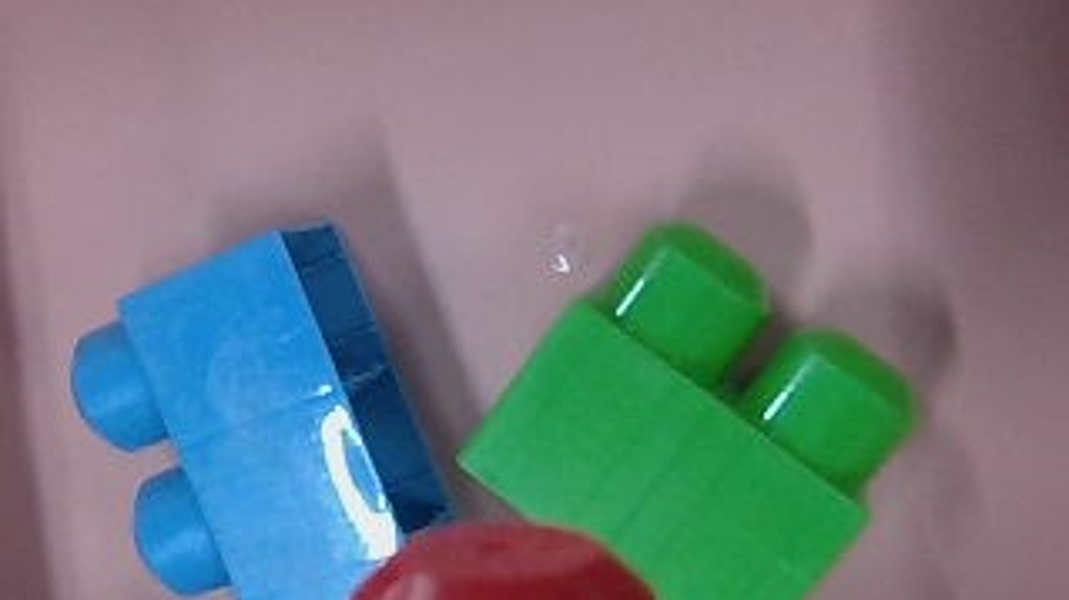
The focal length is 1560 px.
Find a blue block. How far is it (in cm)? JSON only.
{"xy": [246, 360], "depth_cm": 29.6}
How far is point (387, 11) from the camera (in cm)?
31.1
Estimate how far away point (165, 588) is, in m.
0.316
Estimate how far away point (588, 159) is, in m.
0.304
